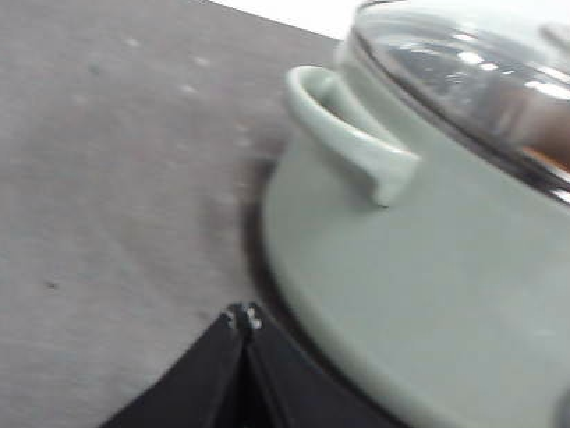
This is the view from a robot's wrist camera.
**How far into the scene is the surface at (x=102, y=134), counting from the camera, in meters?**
Around 0.410 m.

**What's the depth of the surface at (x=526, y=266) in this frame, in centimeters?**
About 23.0 cm.

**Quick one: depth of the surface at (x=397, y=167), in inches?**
Roughly 9.6 in from the viewpoint.

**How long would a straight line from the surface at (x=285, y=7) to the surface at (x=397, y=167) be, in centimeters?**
Just about 58.5 cm.

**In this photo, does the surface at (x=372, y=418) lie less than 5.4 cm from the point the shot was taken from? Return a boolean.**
False

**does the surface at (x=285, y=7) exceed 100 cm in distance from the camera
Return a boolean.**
False

